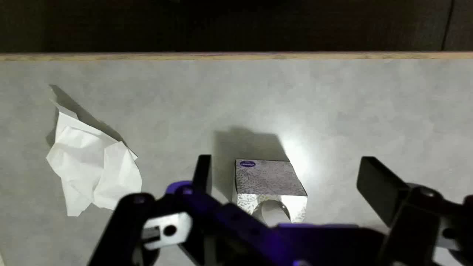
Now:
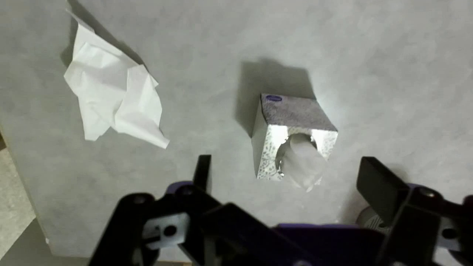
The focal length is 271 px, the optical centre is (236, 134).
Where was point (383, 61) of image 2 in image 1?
[347, 122]
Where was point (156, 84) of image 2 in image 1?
[135, 157]
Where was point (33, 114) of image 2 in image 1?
[18, 194]
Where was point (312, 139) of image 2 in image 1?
[283, 205]
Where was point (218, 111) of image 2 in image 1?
hidden
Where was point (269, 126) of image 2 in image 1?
[239, 195]
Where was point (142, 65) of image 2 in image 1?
[121, 141]
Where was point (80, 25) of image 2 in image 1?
[61, 112]
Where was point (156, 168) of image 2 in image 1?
hidden
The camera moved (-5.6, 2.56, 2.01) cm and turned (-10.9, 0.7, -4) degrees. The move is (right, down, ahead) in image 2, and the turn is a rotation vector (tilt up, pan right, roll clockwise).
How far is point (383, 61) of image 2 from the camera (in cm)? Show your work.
In image 1: (347, 122)
Lens distortion: small
With the camera's turn undone = (347, 122) rotated by (10.9, -0.7, 4) degrees = (348, 77)
Shift in x = 348 - 383 = -35 px
Pixels from centre = 348 - 236 = 112 px
Depth = (focal length · move right - pixels from centre · move ahead) / shift = (271 · (-5.6) - 112 · 2.01) / (-35) = (-1517.6 - 225.12) / (-35) = -1742.72 / (-35) = 49.8 cm
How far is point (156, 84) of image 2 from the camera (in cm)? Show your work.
In image 1: (135, 157)
Lens distortion: small
With the camera's turn undone = (135, 157) rotated by (10.9, -0.7, 4) degrees = (131, 98)
Shift in x = 131 - 156 = -25 px
Pixels from centre = 131 - 236 = -105 px
Depth = (focal length · move right - pixels from centre · move ahead) / shift = (271 · (-5.6) - (-105) · 2.01) / (-25) = (-1517.6 - (-211.05)) / (-25) = -1306.55 / (-25) = 52.3 cm
